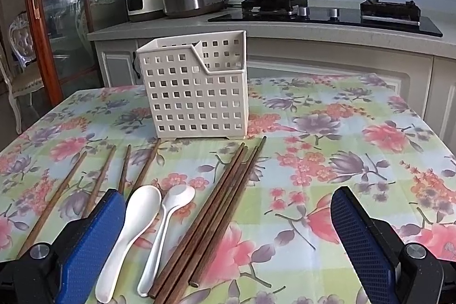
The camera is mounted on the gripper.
I'm wondering whether the white perforated utensil holder is less wide than 7.8 cm. (yes/no) no
Now determine: the white perforated utensil holder or the darker chopstick located at (x=171, y=273), which is farther from the camera? Tell me briefly. the white perforated utensil holder
